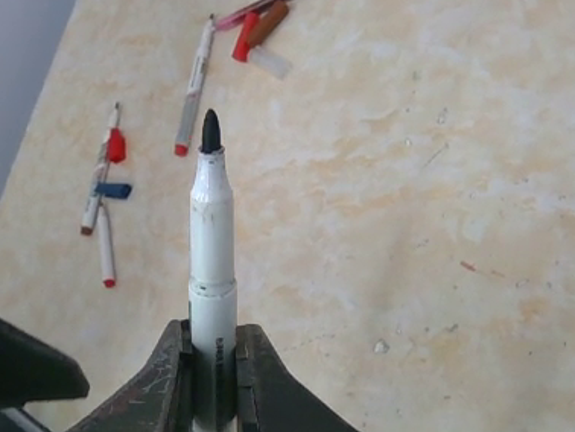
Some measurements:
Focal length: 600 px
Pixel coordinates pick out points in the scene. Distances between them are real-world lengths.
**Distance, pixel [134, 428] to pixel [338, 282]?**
30.1 cm.

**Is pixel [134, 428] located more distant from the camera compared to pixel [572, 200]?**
No.

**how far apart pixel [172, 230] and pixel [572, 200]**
29.1 cm.

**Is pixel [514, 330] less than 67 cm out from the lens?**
Yes.

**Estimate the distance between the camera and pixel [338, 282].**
38.1 cm.

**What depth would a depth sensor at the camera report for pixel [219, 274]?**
11.5 cm.

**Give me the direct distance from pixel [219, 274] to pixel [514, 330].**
24.2 cm.

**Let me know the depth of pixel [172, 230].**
48.3 cm.

